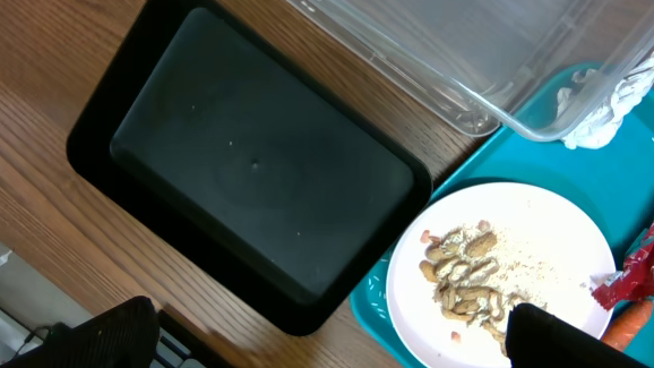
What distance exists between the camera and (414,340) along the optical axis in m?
0.331

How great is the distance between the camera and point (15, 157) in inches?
14.36

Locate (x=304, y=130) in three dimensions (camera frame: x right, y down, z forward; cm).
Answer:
(-1.9, -4.7, 32.6)

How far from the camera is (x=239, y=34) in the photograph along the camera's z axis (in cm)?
32.0

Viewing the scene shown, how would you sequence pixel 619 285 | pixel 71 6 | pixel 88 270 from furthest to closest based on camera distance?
pixel 88 270, pixel 71 6, pixel 619 285

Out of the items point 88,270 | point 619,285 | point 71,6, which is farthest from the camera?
point 88,270

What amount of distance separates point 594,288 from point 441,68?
0.223 meters

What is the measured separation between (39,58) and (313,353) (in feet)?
1.259

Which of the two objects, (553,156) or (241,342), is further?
(241,342)

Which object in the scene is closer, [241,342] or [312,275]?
[312,275]

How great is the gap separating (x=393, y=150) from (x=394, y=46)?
0.281 feet

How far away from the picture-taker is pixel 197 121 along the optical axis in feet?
1.103

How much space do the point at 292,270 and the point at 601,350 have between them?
0.297 metres

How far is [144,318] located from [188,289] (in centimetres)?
30.1

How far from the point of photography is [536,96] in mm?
288

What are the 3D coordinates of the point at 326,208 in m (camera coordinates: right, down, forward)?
(0.000, 0.023, 0.334)

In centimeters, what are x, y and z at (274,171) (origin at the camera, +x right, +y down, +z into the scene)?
(-4.7, -1.1, 33.5)

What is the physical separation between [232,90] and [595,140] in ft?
0.980

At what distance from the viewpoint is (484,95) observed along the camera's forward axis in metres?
0.301

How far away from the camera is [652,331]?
1.031 ft

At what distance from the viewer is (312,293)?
1.142 feet

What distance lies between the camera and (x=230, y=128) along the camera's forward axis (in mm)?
333

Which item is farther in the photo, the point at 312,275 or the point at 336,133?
the point at 312,275
